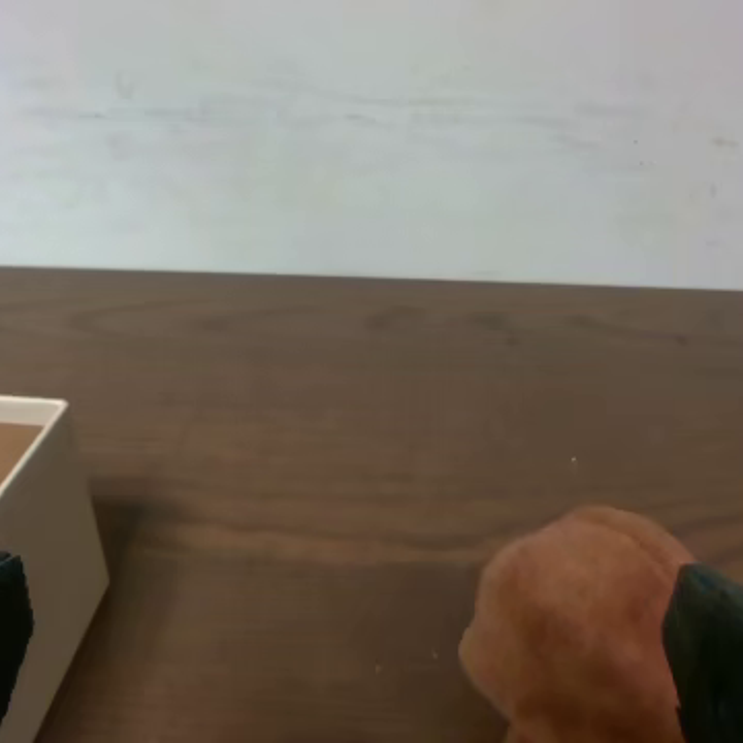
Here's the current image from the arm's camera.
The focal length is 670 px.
Query: How far ahead, along the approach direction, is the brown plush at (564, 663) from the gripper fingers?
Result: Around 8.0 centimetres.
Query: Sideways distance, fingertips to the brown plush at (564, 663)?
Result: 7.1 centimetres to the right.
Query: On the wrist camera, does the arm need to shift up or down to be pointed dead at the brown plush at (564, 663)?
Result: Down.
